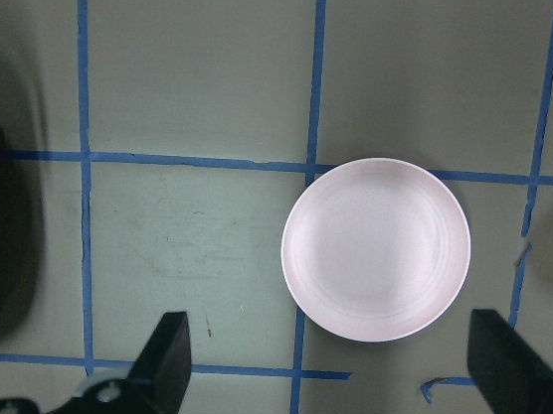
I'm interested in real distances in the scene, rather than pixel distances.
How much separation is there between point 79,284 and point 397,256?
1.165 feet

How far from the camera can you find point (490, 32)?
467mm

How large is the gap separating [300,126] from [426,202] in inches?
6.11

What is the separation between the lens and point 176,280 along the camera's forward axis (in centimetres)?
52.3

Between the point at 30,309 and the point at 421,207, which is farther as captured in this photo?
the point at 30,309

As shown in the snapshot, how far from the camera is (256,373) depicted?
539mm

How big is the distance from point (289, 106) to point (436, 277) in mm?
243

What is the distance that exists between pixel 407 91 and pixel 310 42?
112 millimetres

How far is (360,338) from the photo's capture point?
0.50 metres

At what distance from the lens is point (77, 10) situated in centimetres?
47.8

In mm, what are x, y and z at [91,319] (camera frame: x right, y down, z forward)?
(-210, 127, 534)

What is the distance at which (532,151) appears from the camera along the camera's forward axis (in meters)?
0.49

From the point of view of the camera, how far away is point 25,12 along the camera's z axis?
1.573 feet

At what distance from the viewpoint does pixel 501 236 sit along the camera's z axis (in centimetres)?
50.2

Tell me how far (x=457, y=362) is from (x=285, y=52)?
39.7 cm

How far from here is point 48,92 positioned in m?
0.49

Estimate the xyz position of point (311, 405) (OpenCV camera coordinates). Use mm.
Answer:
(41, 233, 543)

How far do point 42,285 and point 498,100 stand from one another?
535 mm

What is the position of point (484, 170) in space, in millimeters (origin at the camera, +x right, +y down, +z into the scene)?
(223, -40, 491)

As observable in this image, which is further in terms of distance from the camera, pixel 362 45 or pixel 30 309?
pixel 30 309

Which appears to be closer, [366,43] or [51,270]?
[366,43]
